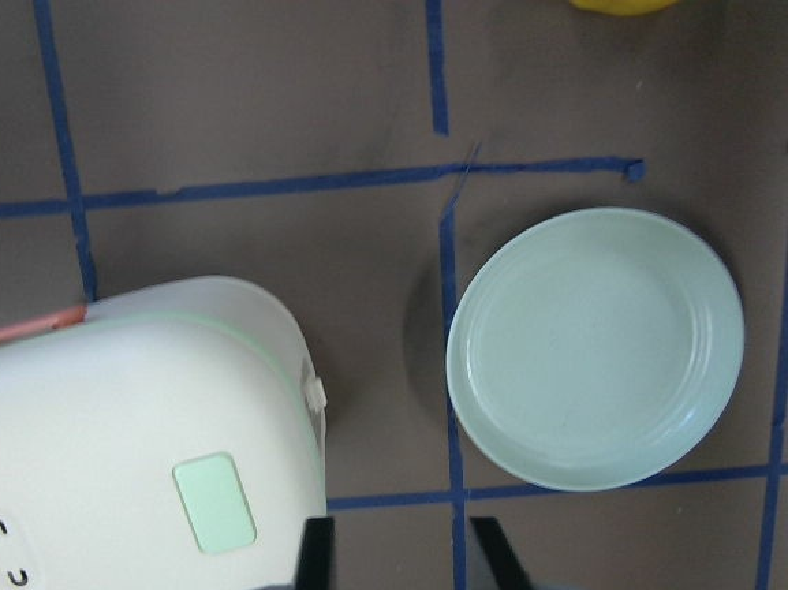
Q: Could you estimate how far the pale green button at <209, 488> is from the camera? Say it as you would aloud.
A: twenty-six centimetres
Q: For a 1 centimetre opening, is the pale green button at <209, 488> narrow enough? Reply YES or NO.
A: NO
